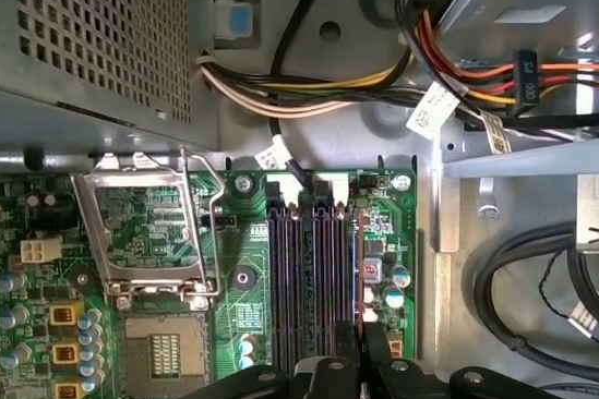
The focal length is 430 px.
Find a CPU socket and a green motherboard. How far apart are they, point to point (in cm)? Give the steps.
CPU socket: pixel (158, 361), depth ≈ 20.3 cm
Green motherboard: pixel (237, 278), depth ≈ 20.0 cm
Gap across the image ≈ 5.5 cm
Depth gap = 20.3 - 20.0 = 0.3 cm
Distance = √(gap across the image² + depth gap²) = √(5.5² + 0.3²) = 5.5 cm
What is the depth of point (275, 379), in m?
0.108
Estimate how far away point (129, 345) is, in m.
0.201
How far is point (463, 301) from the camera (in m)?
0.218
